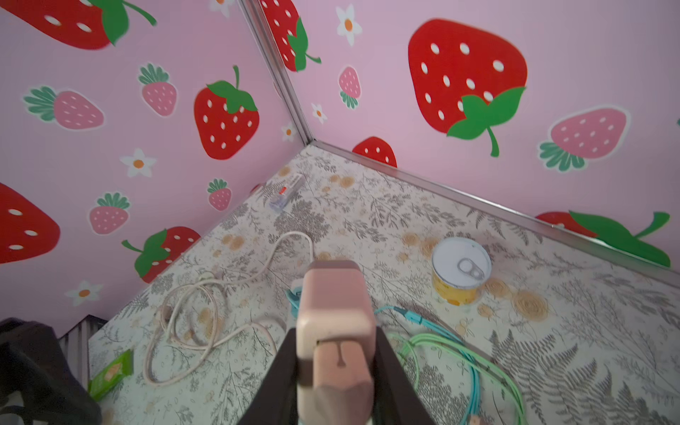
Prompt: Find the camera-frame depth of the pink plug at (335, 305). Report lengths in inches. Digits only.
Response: 3.0

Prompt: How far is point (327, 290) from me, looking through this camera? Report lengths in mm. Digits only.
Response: 84

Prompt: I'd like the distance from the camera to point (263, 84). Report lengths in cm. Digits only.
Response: 66.7

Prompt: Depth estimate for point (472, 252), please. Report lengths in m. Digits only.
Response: 0.337

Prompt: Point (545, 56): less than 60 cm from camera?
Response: yes

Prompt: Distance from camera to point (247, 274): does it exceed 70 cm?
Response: no

